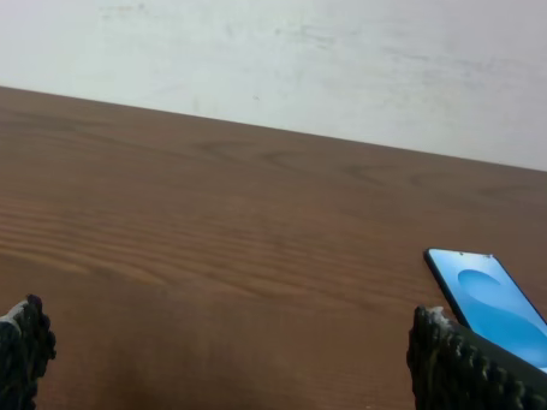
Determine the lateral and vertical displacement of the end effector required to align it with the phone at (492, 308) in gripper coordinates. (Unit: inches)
right 9, then down 6
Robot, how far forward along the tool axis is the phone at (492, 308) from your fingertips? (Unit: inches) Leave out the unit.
7
